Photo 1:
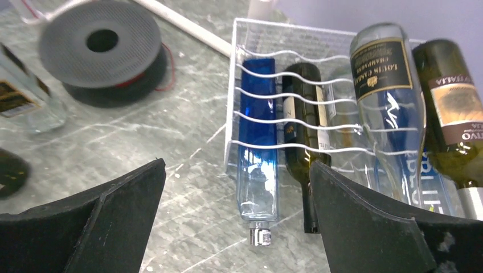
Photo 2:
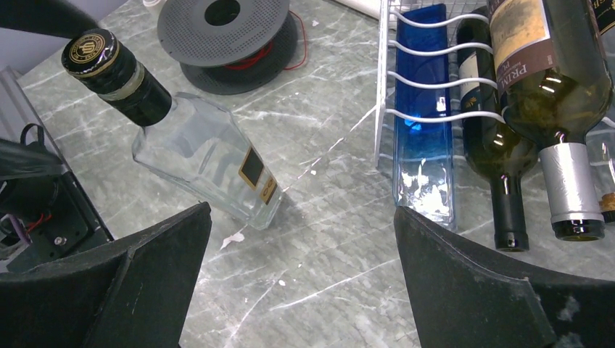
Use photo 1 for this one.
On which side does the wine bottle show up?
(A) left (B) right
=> B
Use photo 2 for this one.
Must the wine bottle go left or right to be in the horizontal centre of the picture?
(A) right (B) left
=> B
